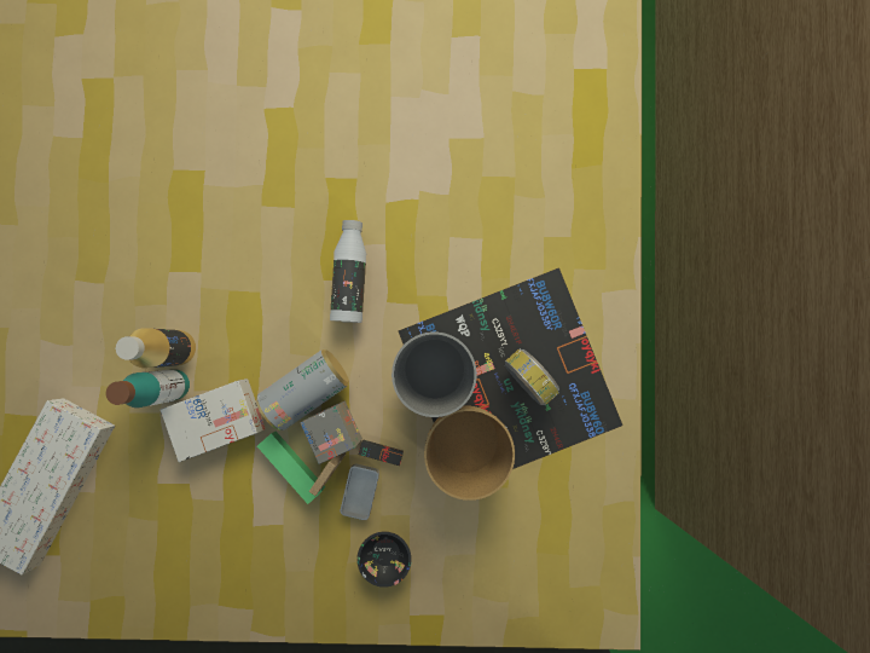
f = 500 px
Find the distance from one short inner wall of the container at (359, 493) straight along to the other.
about 2.8 inches
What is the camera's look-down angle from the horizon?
about 88 deg
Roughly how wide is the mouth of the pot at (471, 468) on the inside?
about 4.5 inches
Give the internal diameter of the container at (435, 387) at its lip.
about 3.9 inches
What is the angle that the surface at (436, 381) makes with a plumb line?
about 90 deg
